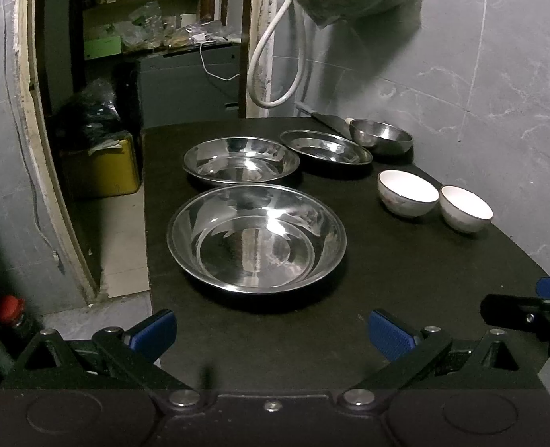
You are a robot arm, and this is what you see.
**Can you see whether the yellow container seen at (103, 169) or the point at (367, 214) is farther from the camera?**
yellow container seen at (103, 169)

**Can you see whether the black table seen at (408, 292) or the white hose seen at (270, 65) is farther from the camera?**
white hose

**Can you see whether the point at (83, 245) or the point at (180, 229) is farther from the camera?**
point at (83, 245)

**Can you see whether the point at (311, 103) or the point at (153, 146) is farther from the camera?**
point at (311, 103)

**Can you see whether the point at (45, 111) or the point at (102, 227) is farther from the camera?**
point at (102, 227)

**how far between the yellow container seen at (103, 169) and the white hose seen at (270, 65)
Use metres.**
1.239

